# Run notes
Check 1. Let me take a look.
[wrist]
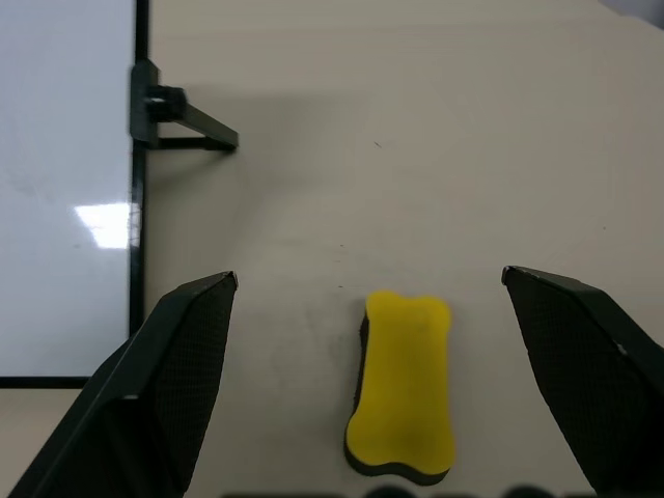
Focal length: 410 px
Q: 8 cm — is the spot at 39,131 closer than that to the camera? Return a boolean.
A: False
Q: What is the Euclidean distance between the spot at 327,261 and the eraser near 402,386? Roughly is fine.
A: Around 8 cm, point to point.
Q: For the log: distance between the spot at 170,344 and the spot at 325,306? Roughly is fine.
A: Looks like 14 cm.
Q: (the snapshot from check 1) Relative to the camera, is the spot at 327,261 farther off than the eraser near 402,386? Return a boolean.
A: True
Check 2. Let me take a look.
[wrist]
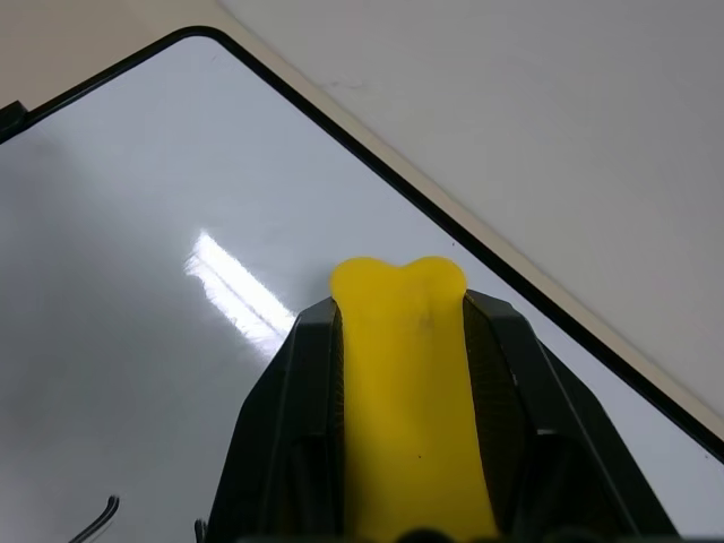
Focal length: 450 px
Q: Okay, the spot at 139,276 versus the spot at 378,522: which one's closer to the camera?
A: The spot at 378,522, by the look of it.
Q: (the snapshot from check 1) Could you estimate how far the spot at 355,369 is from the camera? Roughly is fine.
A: The spot at 355,369 sits about 18 cm away.
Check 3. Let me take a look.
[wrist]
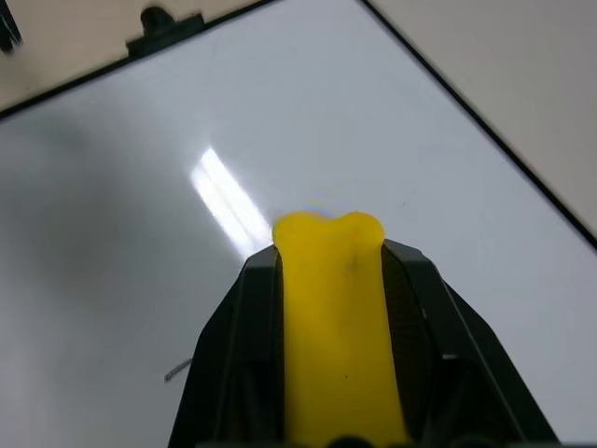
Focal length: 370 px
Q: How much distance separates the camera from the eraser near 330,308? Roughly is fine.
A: 9 cm, roughly.
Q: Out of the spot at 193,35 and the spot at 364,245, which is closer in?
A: That would be the spot at 364,245.
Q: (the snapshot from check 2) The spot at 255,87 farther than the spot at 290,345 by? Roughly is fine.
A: About 6 cm further away.
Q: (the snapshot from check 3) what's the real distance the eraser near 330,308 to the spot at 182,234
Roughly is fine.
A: My estimate is 6 cm.
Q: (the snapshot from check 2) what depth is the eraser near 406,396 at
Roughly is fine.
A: Roughly 9 cm.
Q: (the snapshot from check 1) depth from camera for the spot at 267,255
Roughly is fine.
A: It's 21 cm away.
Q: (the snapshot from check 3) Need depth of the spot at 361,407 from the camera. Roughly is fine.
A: Somewhere near 8 cm.
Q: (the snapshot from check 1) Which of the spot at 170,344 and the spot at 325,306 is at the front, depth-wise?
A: The spot at 170,344 is closer.
